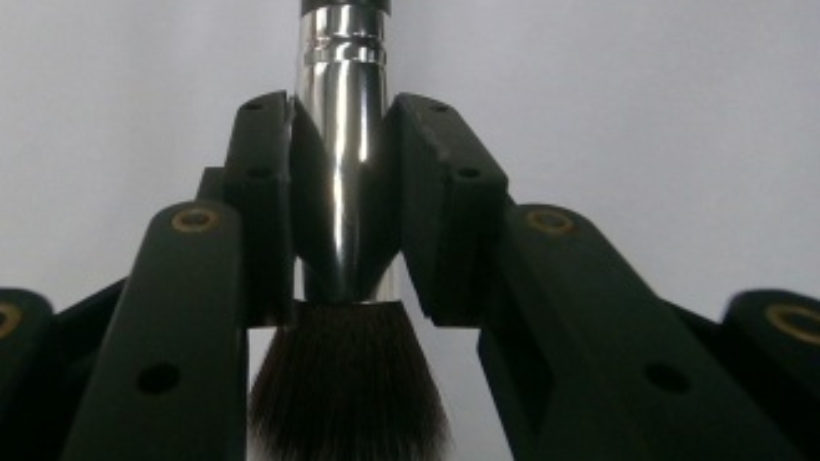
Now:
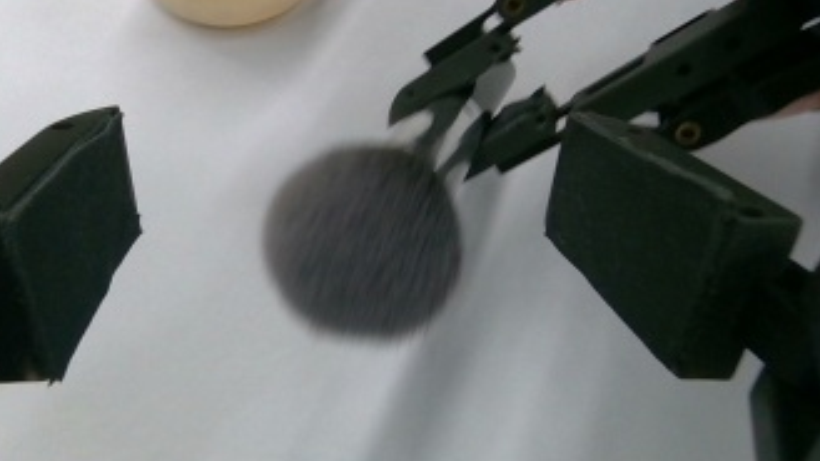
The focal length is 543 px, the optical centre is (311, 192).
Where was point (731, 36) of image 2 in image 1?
moved
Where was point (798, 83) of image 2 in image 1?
moved
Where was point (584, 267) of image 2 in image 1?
on the gripper
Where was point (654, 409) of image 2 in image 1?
out of view
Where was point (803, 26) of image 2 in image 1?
moved
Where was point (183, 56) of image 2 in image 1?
out of view
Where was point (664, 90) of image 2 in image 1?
moved
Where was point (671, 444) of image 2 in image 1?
out of view
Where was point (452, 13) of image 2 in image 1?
out of view
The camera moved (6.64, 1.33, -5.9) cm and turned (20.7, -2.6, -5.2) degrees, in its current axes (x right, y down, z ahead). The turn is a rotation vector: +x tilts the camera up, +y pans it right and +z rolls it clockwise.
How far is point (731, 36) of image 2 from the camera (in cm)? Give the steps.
In image 1: it moved, so can't triangulate
Depth ≈ 13.2 cm
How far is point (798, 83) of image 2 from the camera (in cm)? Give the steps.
In image 1: it moved, so can't triangulate
Depth ≈ 13.0 cm
